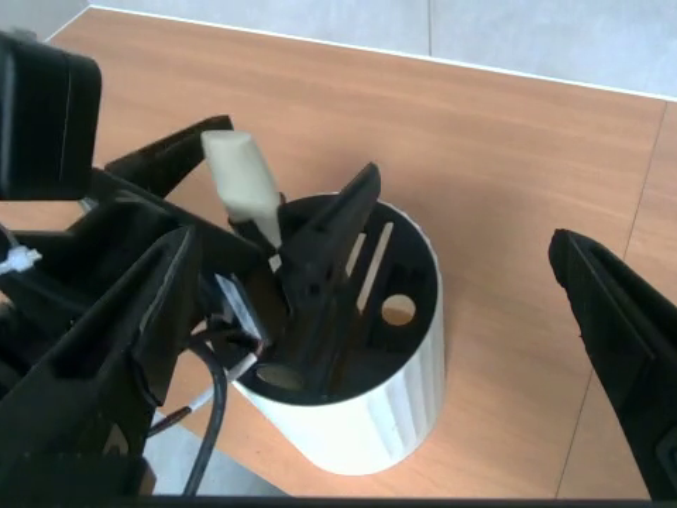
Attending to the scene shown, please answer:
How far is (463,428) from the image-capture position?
42.0 centimetres

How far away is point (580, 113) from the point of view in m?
0.590

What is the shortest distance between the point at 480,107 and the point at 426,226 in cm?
20.9

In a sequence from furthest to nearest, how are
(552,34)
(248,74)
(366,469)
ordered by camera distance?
1. (248,74)
2. (552,34)
3. (366,469)

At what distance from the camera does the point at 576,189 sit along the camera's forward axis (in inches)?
21.33

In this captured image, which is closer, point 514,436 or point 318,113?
point 514,436

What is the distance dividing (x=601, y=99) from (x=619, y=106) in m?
0.024

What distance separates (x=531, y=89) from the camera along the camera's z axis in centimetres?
62.5

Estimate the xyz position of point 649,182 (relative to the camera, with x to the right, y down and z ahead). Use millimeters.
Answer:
(359, -82, 524)

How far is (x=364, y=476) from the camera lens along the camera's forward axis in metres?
0.418

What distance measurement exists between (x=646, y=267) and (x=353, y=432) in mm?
366

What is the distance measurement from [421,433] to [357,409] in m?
0.134

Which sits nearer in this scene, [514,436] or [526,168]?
[514,436]

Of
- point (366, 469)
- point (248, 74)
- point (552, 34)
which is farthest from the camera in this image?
point (248, 74)

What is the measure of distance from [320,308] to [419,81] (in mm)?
520

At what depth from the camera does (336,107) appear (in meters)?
0.715

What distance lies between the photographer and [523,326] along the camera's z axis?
46.2 centimetres

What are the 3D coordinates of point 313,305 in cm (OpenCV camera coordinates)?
(-1.5, 3.1, 27.7)

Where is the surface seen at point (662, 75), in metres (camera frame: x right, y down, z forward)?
(0.382, -0.211, 0.535)

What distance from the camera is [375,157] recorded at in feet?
2.096

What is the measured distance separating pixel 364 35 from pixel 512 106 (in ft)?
0.858

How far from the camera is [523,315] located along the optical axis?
468 mm
